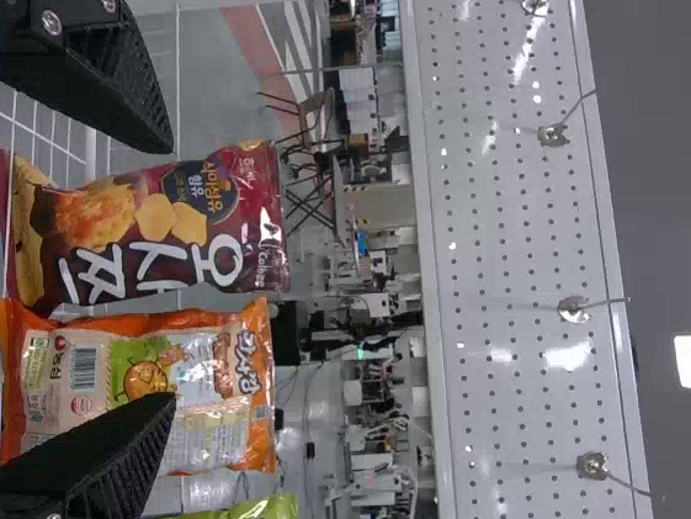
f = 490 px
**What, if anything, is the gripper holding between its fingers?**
Nothing is held.

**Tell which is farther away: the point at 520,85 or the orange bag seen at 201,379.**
point at 520,85

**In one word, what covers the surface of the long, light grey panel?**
Holes

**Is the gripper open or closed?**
The gripper is open.

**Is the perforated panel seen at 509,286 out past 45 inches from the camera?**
no

